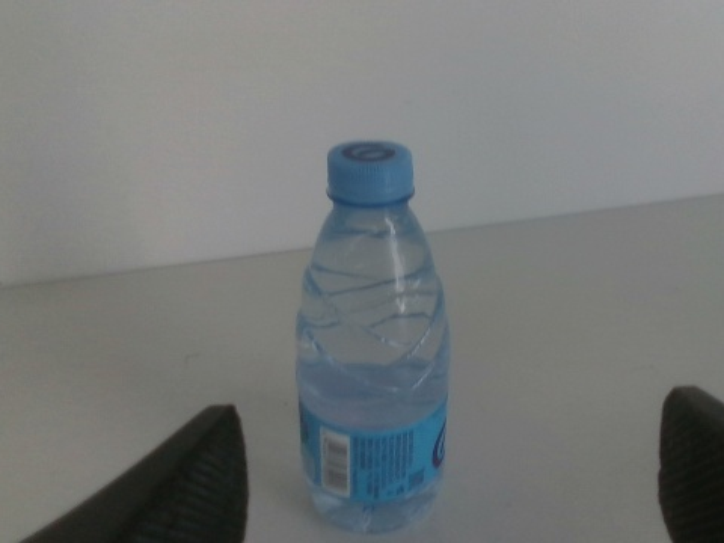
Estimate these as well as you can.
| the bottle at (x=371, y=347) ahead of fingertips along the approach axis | 14 cm. |
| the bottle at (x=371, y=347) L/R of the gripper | Left. |
